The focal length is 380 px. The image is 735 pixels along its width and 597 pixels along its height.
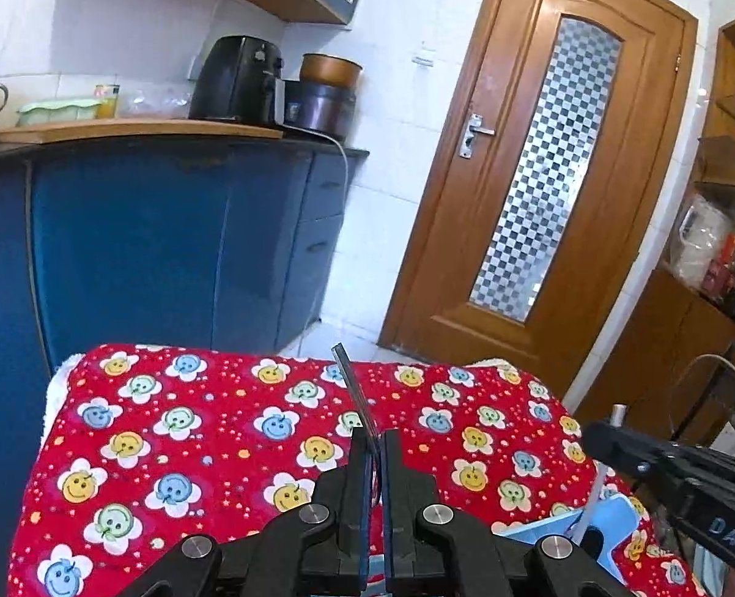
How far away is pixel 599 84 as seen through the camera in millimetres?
1061

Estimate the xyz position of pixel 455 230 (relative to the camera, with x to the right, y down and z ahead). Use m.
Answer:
(0.338, -0.265, 1.419)

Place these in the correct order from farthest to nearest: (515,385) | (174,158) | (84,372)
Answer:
1. (174,158)
2. (515,385)
3. (84,372)

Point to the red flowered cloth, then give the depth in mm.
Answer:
[174, 442], 255 mm

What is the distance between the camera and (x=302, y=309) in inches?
58.66

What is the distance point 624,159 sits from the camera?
3.653ft

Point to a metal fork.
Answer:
(350, 378)

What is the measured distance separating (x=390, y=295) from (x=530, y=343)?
0.623m

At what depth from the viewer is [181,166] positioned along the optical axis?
23.73 inches

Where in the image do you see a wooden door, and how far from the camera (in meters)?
(546, 178), 1.256 meters

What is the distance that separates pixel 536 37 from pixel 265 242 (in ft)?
4.091

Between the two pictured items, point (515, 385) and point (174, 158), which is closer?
point (515, 385)

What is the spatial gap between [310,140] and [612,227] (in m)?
1.116

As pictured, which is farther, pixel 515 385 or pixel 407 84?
pixel 407 84

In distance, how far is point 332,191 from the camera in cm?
132.8

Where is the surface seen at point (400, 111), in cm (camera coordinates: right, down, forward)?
(12.2, -72.8, 133.7)

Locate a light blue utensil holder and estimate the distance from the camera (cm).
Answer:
(602, 527), 16.6 cm

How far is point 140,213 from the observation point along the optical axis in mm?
552

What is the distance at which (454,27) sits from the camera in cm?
116.0

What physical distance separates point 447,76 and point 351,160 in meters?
0.504

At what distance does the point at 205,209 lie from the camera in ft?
2.373
